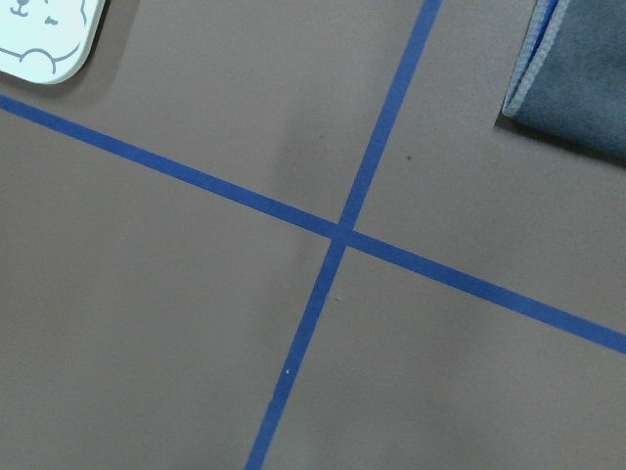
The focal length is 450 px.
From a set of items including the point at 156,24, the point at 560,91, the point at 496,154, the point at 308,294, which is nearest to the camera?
the point at 560,91

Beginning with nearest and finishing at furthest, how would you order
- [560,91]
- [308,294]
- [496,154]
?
[560,91] → [496,154] → [308,294]

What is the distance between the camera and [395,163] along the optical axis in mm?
267

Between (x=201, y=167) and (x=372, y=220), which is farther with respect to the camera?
(x=201, y=167)

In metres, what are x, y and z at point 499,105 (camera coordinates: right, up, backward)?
(0.104, 0.072, -0.254)

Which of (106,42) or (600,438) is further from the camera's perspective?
(106,42)

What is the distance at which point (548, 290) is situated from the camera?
0.250 meters

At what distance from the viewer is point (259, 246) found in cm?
28.7

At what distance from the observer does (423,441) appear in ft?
0.874

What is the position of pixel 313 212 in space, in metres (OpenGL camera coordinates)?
(0.000, 0.013, -0.279)

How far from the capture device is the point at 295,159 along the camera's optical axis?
11.06 inches

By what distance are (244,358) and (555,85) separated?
23.8cm

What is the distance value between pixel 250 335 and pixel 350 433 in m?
0.086

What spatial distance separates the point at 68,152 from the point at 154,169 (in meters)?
0.068

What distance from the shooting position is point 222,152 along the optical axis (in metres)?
0.291

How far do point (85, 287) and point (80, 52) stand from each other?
0.159 metres

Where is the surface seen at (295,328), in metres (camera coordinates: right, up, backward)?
(-0.011, -0.059, -0.282)

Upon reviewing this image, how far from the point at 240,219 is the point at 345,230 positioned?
0.069 metres

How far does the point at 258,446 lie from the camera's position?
0.948 ft

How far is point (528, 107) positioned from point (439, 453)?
7.91 inches

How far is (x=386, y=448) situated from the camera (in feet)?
0.889

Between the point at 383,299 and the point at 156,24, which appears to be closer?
the point at 383,299

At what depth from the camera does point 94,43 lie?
311mm
